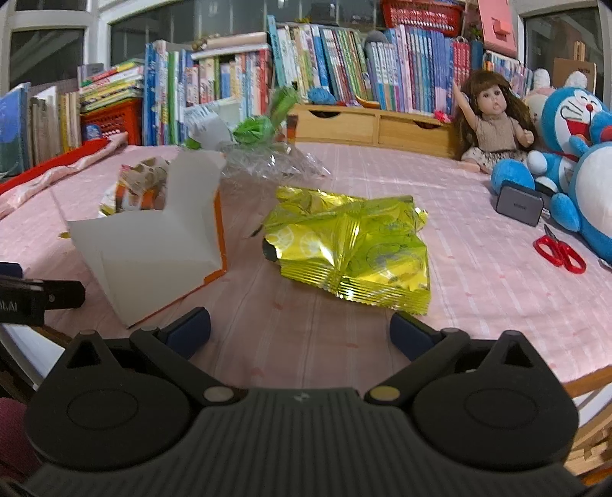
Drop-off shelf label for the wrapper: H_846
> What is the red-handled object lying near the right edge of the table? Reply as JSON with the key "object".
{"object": "scissors"}
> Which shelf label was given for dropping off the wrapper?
The drop-off shelf label is H_846.
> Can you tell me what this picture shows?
A black gripper reaches over a pink-covered table holding a shiny crumpled bag and other odds and ends, with rows of books, a doll and blue plush toys behind.
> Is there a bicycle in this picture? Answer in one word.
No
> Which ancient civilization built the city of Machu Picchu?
The Inca
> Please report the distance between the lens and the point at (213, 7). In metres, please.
0.701 metres or so.
